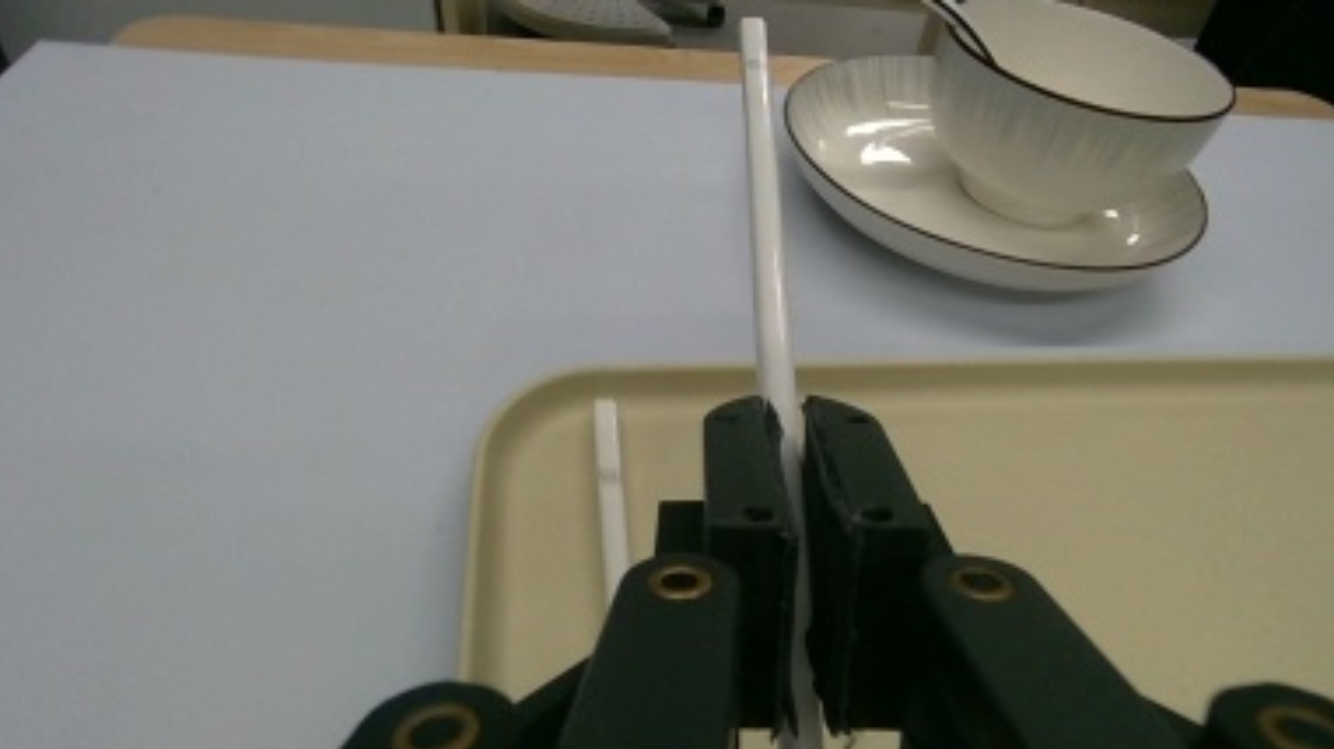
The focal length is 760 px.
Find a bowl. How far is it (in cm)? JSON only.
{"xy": [1076, 120], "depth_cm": 26.1}
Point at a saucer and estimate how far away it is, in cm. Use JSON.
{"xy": [859, 120], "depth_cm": 36.1}
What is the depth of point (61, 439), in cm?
20.3
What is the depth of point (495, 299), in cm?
26.3
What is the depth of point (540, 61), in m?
0.440
